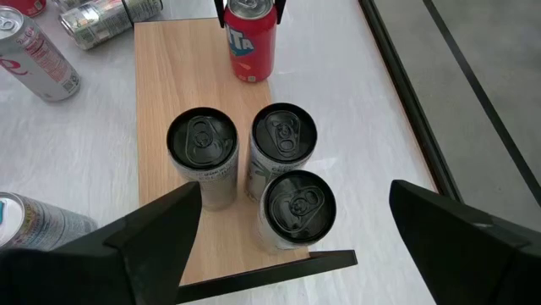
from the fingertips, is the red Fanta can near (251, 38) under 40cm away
yes
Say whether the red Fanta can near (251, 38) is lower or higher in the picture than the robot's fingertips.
higher
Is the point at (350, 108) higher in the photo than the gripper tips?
yes
